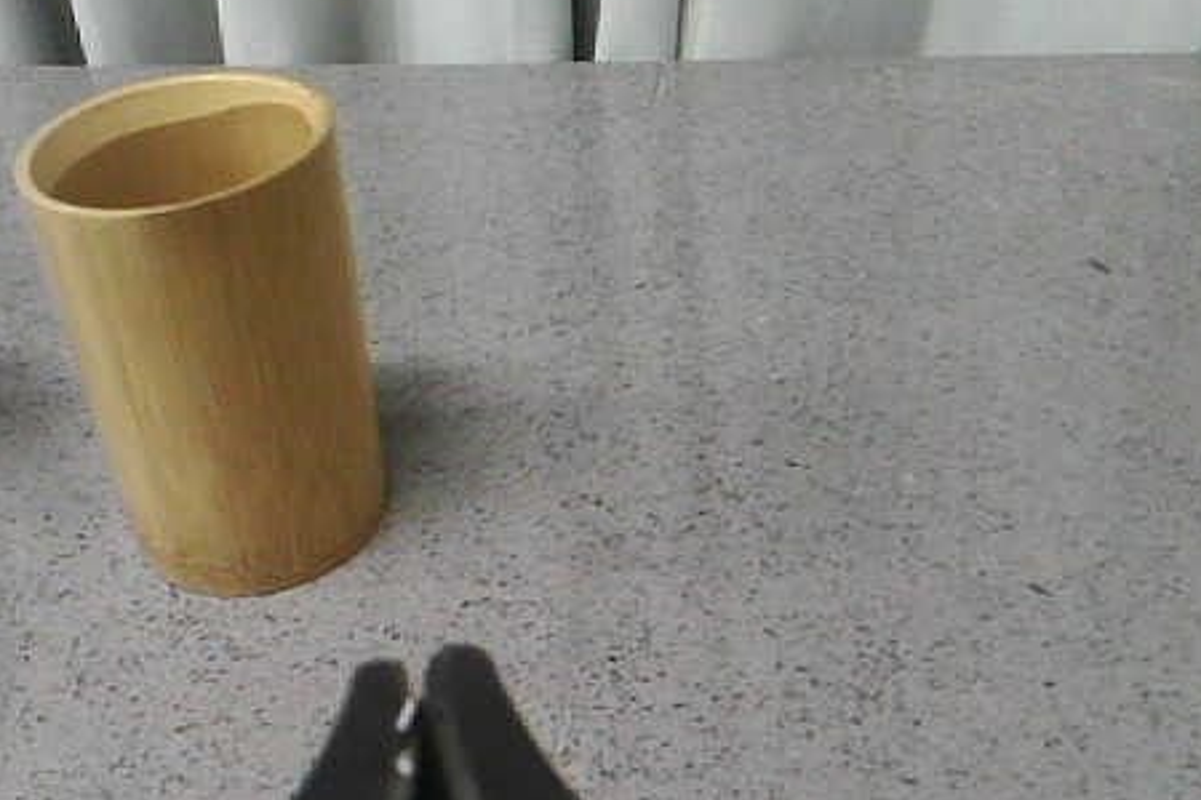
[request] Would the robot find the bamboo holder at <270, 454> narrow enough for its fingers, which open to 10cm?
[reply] Yes.
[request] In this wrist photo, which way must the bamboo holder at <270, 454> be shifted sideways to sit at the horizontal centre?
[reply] Right.
